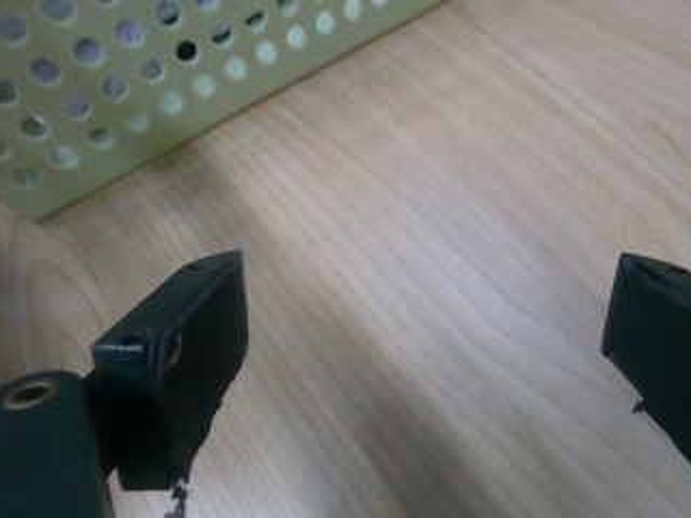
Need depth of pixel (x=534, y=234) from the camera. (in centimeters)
Estimated at 16.0cm.
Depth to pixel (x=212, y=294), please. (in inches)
Somewhere near 3.1in.
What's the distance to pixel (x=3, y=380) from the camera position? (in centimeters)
16.4cm or so.
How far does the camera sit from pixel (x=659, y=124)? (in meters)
The camera is 0.176m from pixel (x=659, y=124).
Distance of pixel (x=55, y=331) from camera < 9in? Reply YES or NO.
YES
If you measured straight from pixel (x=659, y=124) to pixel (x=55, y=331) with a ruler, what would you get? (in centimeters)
Close to 23.9cm.
